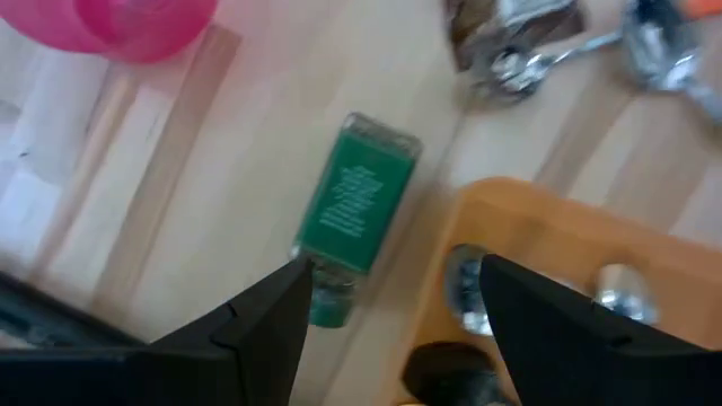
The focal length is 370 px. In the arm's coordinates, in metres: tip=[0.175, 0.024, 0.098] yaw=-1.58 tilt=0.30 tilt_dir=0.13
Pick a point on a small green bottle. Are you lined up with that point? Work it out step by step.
Small green bottle: at (355, 209)
Going straight down, the gripper lands at: (391, 237)
Offset right in the picture ≈ -0.017 m
Offset up in the picture ≈ 0.014 m
Picture right, in the arm's axes = (cos(yaw), sin(yaw)) = (cos(-1.58), sin(-1.58)) = (-0.009, -1.000)
Picture up, in the arm's axes = (-sin(yaw), cos(yaw)) = (1.000, -0.009)
Move = offset right * picture right + offset up * picture up = -0.017 * (-0.009, -1.000) + 0.014 * (1.000, -0.009) = (0.014, 0.017) m
Goal = tip + move = (0.175, 0.024) + (0.014, 0.017) = (0.189, 0.041) m
Length of the move = sqrt(0.014^2 + 0.017^2) = 0.022 m
Lined up (within 0.02 m)? 0.022 >= 0.02, so no
